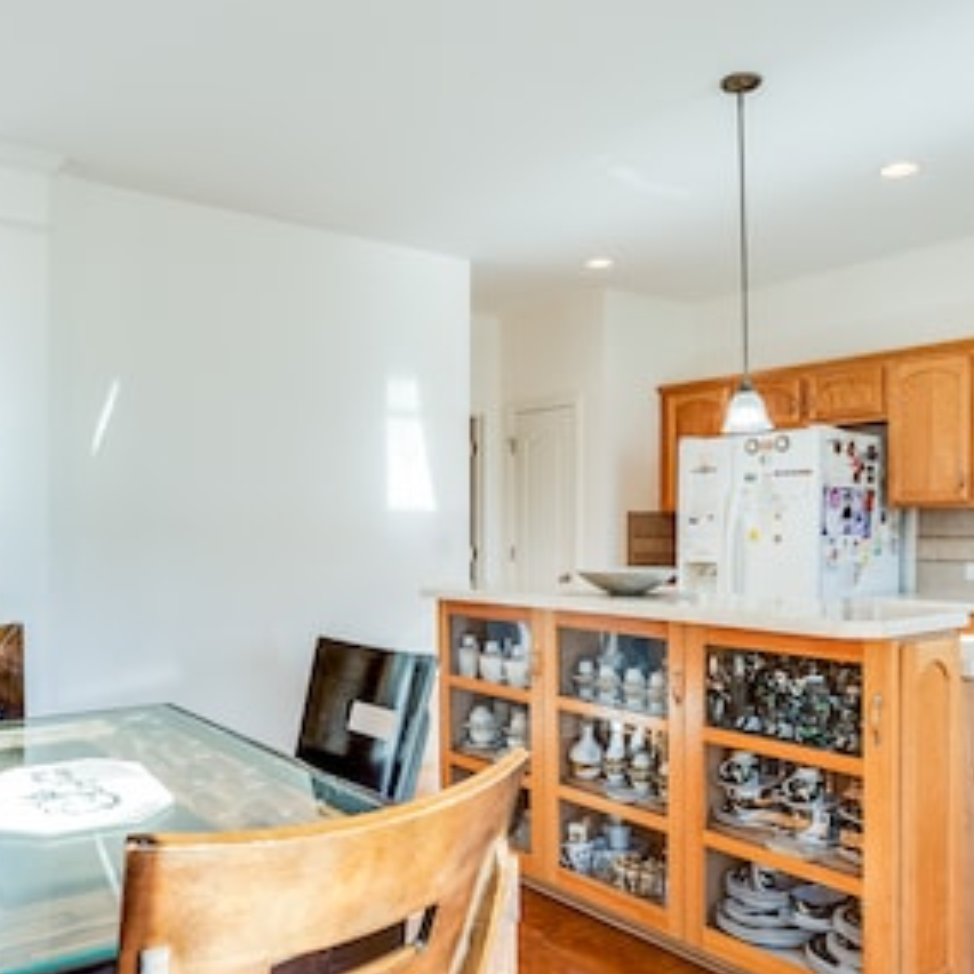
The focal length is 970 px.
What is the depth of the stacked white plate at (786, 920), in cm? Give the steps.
Edges: (714, 898), (862, 938)
True size ≈ 40.8 cm
Apparent size = √((862 - 714)² + (938 - 898)²) = 153 px
Depth = focal length × true size / apparent size = 970 × 40.8 / 153 = 258.7 cm
